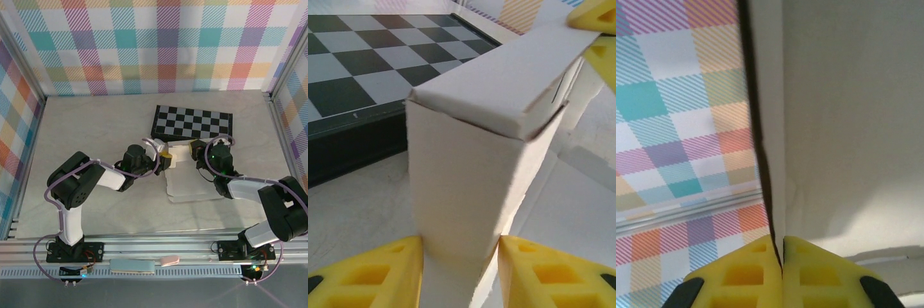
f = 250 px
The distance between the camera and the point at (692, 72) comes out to 48 cm.
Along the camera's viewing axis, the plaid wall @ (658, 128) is 57 cm out.
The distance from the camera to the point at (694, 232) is 84 cm.
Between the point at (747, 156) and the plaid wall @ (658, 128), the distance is 25 cm.
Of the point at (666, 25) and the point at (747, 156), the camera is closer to the point at (666, 25).
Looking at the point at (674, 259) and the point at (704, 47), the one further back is the point at (674, 259).
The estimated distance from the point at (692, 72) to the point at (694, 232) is 56 cm.
